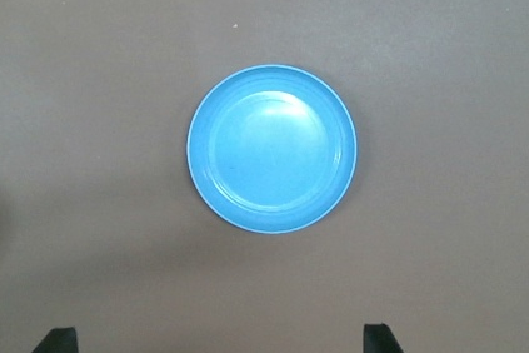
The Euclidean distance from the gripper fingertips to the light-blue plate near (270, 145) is 16 inches.
